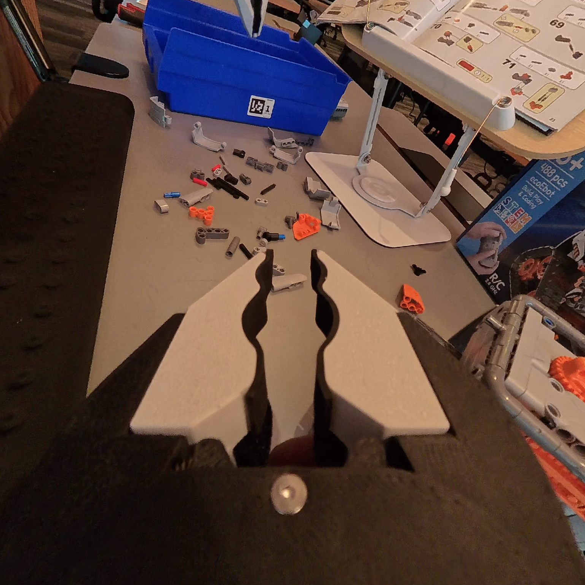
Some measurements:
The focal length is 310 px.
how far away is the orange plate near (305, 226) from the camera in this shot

The depth of the orange plate near (305, 226) is 0.357 m.

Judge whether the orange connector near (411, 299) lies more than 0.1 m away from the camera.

yes

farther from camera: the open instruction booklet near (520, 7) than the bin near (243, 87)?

no

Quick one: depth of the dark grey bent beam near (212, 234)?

Looking through the camera, the dark grey bent beam near (212, 234) is about 0.294 m away.

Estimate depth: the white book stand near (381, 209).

As far as I can tell, the white book stand near (381, 209) is 0.443 m from the camera.

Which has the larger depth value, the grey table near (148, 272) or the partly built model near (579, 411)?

Of the two, the grey table near (148, 272) and the partly built model near (579, 411), the farther is the grey table.

